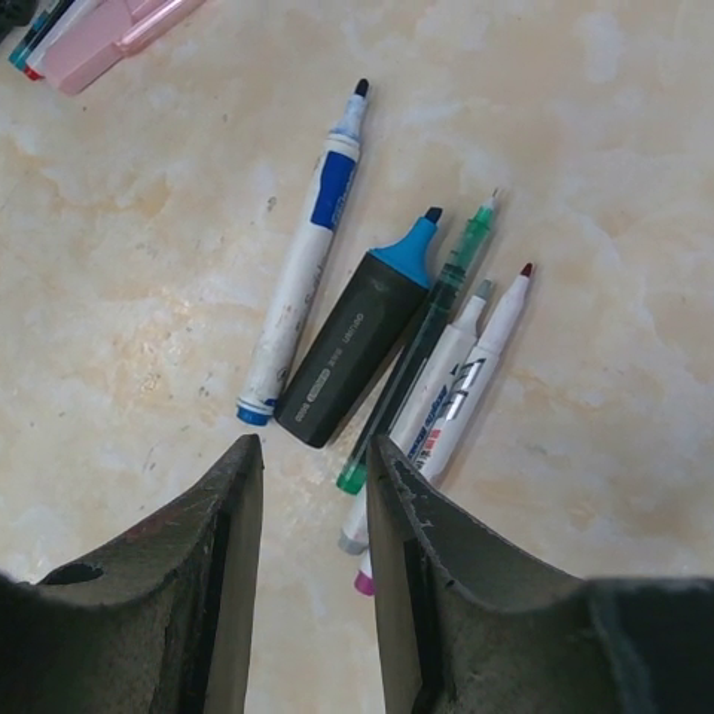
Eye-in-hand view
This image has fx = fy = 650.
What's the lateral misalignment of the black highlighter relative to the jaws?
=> right by 22 millimetres
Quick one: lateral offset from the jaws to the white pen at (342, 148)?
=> right by 8 millimetres
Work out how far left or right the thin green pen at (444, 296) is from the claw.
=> right by 45 millimetres
